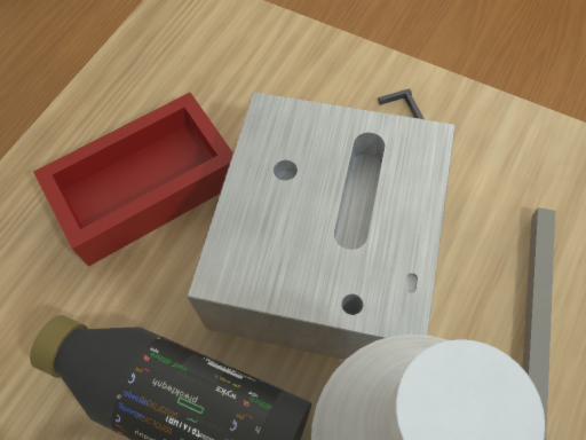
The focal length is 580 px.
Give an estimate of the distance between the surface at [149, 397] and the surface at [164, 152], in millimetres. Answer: 169 millimeters.
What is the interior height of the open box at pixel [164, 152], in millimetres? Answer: 18 millimeters.
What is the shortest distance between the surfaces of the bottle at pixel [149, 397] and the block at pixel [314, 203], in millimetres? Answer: 18 millimeters.
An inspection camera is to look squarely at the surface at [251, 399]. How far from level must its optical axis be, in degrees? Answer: 60 deg.
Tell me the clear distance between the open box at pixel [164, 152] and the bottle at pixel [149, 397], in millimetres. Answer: 39 millimeters.
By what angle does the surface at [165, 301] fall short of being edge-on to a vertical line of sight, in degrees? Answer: 90 deg.
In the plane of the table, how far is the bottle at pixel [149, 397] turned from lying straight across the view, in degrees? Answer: 23 deg.
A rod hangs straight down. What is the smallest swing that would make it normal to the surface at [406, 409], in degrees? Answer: 0 deg.
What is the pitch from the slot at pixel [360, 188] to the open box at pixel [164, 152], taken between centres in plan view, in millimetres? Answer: 139 millimeters.
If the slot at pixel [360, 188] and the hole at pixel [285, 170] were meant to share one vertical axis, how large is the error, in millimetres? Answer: 42 millimeters.
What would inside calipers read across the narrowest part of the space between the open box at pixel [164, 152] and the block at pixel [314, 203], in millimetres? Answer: 6 millimeters.
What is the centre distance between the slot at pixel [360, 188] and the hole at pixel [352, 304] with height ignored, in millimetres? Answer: 65 millimeters.
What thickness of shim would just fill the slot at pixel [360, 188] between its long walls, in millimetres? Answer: 17 millimeters.
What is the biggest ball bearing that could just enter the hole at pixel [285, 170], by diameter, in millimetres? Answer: 13 millimeters.
